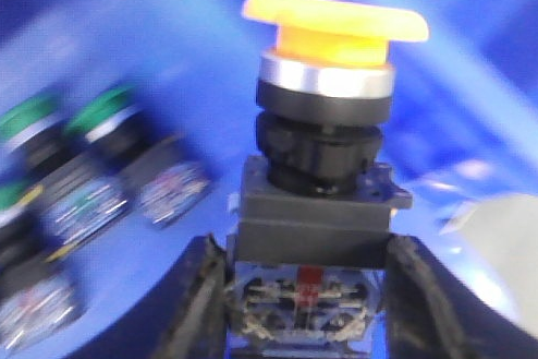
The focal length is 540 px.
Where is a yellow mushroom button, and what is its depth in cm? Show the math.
Pixel: (320, 31)
Endpoints: (329, 65), (338, 1)
Apparent size = √((338 − 329)² + (65 − 1)²) = 65 px
Physical size ≈ 1.2 cm
Distance = focal length × physical size ÷ apparent size = 540 × 1.2 ÷ 65 = 10.0 cm
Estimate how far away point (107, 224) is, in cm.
27.6
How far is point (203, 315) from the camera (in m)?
0.089
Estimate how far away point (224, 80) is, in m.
0.183
